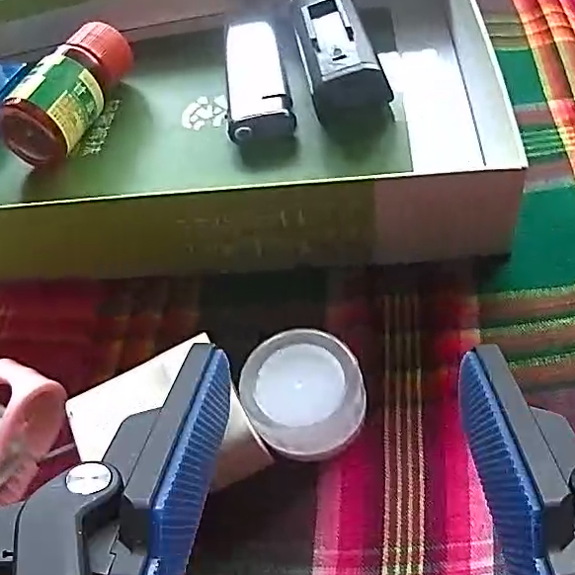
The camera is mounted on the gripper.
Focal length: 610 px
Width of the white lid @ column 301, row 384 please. About 2.6 cm.
